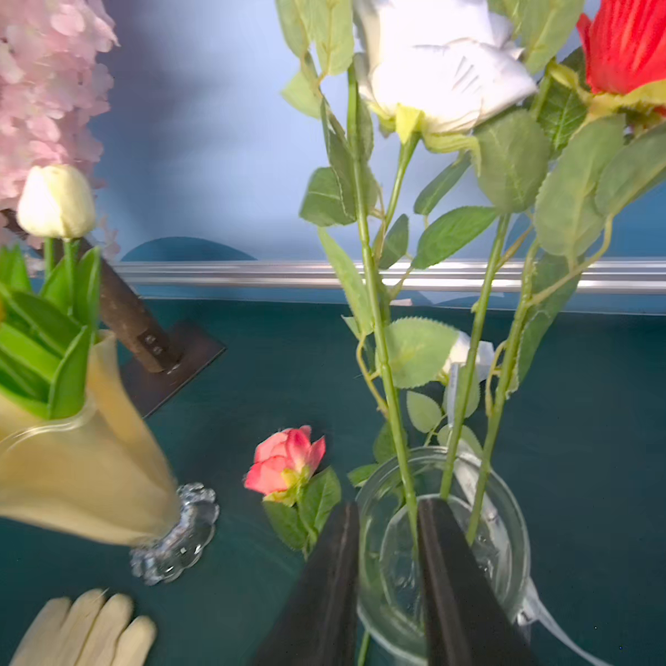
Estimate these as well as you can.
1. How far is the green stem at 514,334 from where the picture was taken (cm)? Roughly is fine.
The camera is 17cm from the green stem at 514,334.
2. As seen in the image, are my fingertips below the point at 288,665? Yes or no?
No.
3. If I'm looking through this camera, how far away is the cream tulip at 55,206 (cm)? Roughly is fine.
Somewhere near 24cm.
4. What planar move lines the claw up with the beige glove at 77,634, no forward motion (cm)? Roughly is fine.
Shift 29cm to the left and 32cm down.
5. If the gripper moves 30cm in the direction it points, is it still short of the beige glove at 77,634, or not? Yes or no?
no
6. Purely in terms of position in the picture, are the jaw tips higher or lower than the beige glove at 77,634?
In the picture, the jaw tips appear higher than the beige glove at 77,634.
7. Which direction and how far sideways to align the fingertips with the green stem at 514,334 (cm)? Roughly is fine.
Around 6cm to the right.
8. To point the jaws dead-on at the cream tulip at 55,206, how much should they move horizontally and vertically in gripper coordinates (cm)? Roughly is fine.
The sideways and vertical offset from the gripper's axis to the cream tulip at 55,206 is 21cm to the left and 4cm up.
